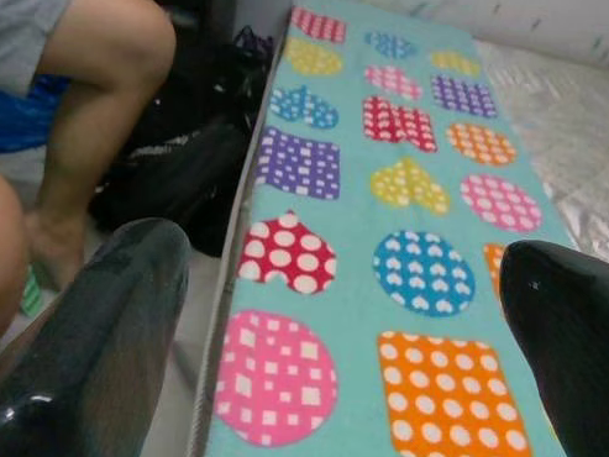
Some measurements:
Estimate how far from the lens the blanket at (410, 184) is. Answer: The camera is 75.2 cm from the blanket at (410, 184).
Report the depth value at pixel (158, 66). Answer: 71.6 cm.
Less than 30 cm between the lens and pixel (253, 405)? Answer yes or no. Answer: No.
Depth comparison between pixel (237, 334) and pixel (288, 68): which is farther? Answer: Looks like pixel (288, 68).
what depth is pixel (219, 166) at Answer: I'd estimate 93.7 cm.
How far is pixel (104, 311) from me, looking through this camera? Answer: 6.7 cm or so.
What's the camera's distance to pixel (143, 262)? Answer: Roughly 7.9 cm from the viewpoint.
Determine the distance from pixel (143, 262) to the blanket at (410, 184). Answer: The distance is about 70.2 cm.
